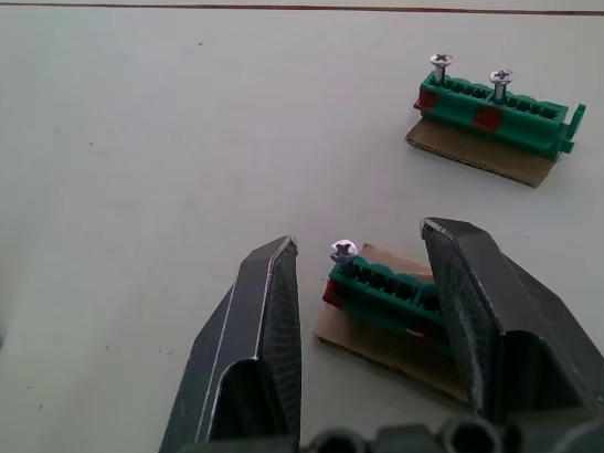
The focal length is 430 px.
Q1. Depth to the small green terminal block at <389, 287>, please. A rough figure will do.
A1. 98 millimeters

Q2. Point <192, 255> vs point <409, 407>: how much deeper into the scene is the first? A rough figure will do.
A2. 36 millimeters

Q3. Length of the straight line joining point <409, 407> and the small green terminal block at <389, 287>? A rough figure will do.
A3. 29 millimeters

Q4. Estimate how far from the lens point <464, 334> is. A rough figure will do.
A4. 73 millimeters

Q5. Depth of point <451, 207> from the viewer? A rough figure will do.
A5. 132 millimeters

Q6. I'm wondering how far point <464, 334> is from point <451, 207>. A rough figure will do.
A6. 67 millimeters

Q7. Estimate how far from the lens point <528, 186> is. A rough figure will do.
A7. 131 millimeters

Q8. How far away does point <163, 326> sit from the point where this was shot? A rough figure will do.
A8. 124 millimeters

